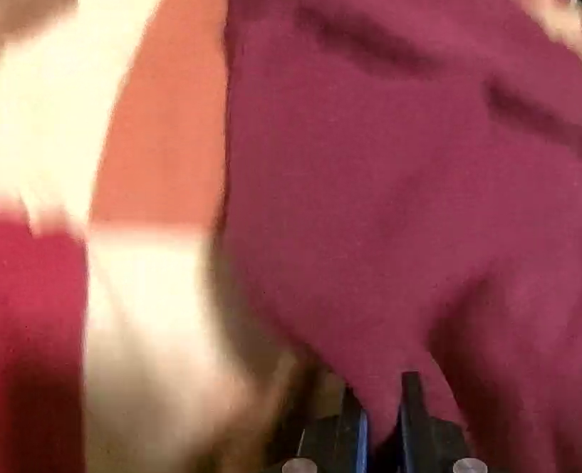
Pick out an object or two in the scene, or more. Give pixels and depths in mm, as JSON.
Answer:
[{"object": "maroon garment", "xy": [407, 173], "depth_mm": 222}]

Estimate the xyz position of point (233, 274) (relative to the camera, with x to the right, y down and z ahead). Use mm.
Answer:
(-25, 16, 189)

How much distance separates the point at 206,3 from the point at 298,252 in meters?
0.205

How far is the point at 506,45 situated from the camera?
33.6cm

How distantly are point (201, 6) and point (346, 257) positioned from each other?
0.685 feet

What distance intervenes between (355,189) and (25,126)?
162 mm

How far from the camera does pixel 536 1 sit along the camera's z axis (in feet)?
2.046

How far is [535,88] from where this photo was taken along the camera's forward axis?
1.071 ft

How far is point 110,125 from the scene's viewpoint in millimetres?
198

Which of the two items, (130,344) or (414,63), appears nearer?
(130,344)

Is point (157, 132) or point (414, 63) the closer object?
point (157, 132)

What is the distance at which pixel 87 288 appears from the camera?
0.158 meters

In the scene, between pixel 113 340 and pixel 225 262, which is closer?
pixel 113 340

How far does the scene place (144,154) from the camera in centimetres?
20.0

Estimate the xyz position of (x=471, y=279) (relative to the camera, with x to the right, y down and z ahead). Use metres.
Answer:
(0.087, 0.020, 0.198)

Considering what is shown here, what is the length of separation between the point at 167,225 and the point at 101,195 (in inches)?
1.32

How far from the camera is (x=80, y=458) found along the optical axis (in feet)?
0.398

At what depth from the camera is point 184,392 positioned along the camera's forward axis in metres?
0.155
